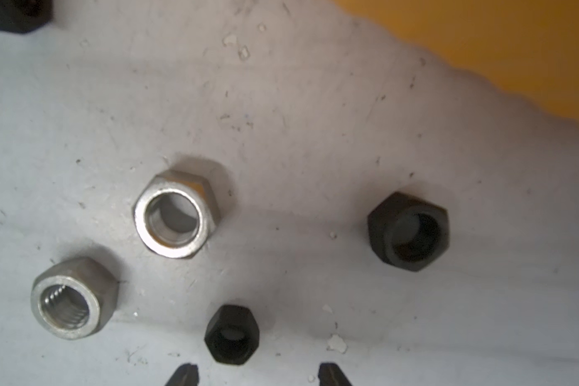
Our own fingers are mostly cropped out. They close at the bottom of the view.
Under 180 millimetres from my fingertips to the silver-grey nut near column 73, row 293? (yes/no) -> yes
